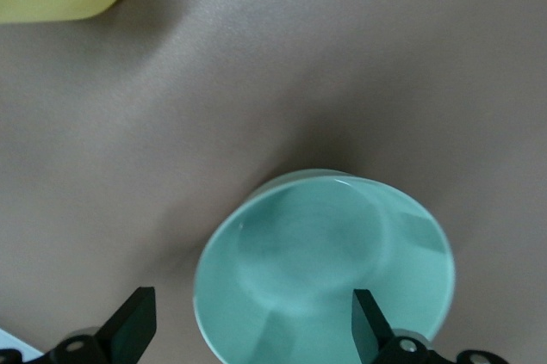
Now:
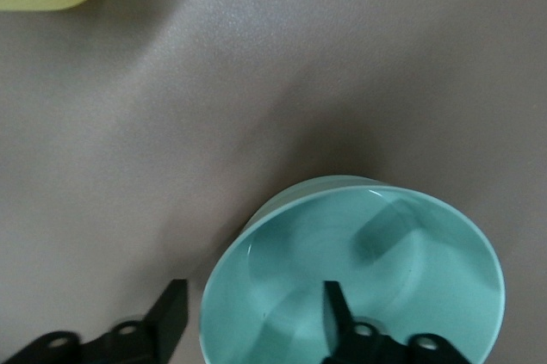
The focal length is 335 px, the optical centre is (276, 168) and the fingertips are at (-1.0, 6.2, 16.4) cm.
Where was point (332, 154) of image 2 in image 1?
[316, 148]
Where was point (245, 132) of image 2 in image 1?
[237, 129]
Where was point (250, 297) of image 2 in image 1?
[238, 276]
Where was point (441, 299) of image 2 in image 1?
[405, 280]
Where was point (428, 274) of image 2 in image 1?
[395, 259]
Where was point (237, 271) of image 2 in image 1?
[227, 251]
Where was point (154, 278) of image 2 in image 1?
[153, 257]
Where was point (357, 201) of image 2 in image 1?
[333, 192]
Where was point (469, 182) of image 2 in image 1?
[436, 177]
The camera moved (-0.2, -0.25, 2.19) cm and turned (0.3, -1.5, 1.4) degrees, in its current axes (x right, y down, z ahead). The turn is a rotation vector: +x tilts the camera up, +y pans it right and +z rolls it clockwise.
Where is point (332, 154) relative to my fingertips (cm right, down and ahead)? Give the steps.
Same point in image 1: (316, 148)
Lens distortion: small
Without the rotation = (316, 148) rotated by (-0.3, 1.5, -1.4) degrees = (324, 149)
Disparity in x = 324 - 332 = -8 px, too small to triangulate
Depth by eye ≈ 15.3 cm
Right of the camera = (x - centre x) · depth / focal length = (332 - 276) · 15.3 / 335 = 2.6 cm
Down from the camera = (y - centre y) · depth / focal length = (154 - 168) · 15.3 / 335 = -0.6 cm
From the fingertips = (right, down, depth) - fingertips = (2.6, -0.6, 15.3) - (-1.0, 6.2, 16.4) = (3.6, -6.8, -1.1) cm
Between the fingers? no
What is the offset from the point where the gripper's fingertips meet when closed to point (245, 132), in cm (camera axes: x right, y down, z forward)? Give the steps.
Same point in image 1: (237, 129)
Lens distortion: small
Without the rotation = (237, 129) rotated by (-0.3, 1.5, -1.4) degrees = (245, 132)
Disparity in x = 245 - 245 = 0 px, too small to triangulate
Depth by eye ≈ 14.8 cm
Right of the camera = (x - centre x) · depth / focal length = (245 - 276) · 14.8 / 335 = -1.4 cm
Down from the camera = (y - centre y) · depth / focal length = (132 - 168) · 14.8 / 335 = -1.6 cm
From the fingertips = (right, down, depth) - fingertips = (-1.4, -1.6, 14.8) - (-1.0, 6.2, 16.4) = (-0.4, -7.8, -1.6) cm
Between the fingers? no
